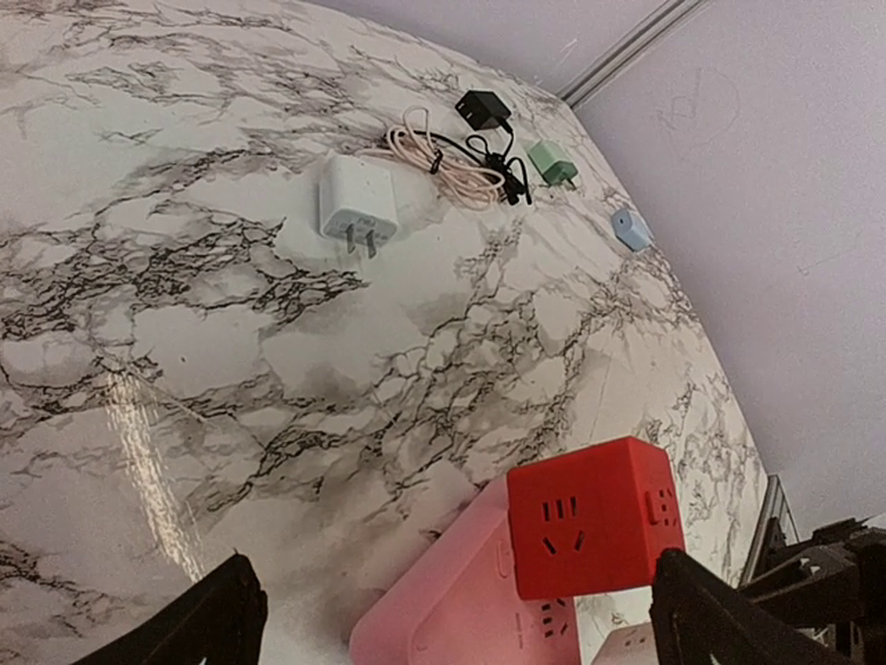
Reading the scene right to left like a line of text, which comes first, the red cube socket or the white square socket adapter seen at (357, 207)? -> the red cube socket
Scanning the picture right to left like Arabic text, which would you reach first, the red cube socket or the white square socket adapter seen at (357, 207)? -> the red cube socket
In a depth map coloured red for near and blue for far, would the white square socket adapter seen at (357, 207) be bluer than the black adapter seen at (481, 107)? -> no
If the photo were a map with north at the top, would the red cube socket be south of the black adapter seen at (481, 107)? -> yes
